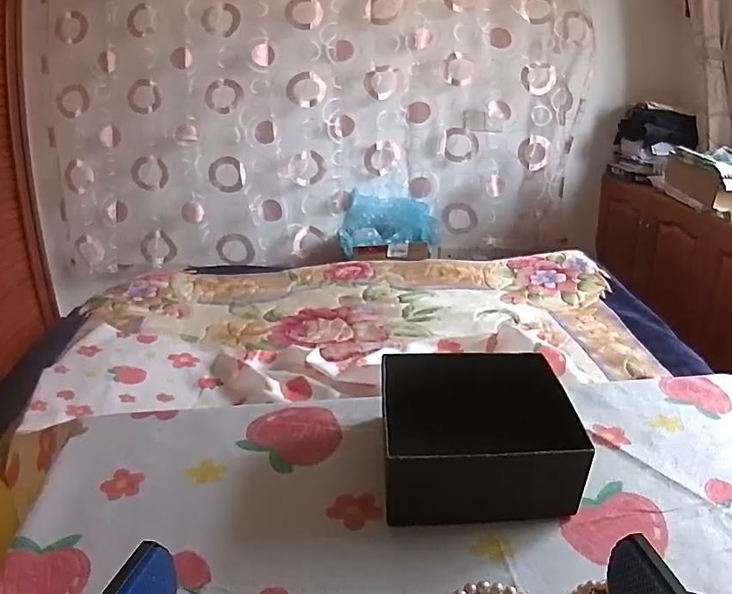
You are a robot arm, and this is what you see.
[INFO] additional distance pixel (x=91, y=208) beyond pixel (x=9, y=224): 1.00 m
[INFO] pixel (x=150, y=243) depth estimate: 2.12 m
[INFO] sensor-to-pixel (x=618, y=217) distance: 2.14 m
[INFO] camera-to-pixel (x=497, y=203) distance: 2.18 m
